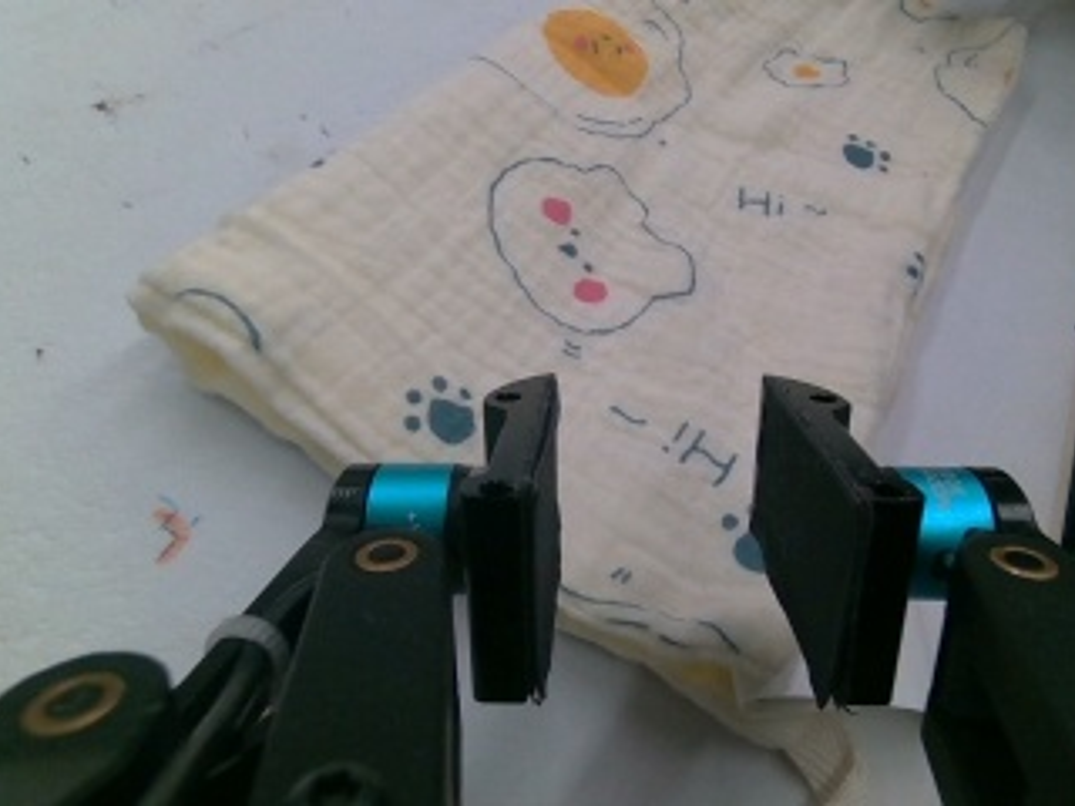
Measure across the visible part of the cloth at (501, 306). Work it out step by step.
Actual size ~ 15.2 cm
Edges: (206, 235), (885, 400)
Size in the image = sqrt((885 - 206)**2 + (400 - 235)**2) = 699 px
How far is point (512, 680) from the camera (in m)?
0.076
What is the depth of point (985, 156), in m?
0.251
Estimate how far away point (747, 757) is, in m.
0.123
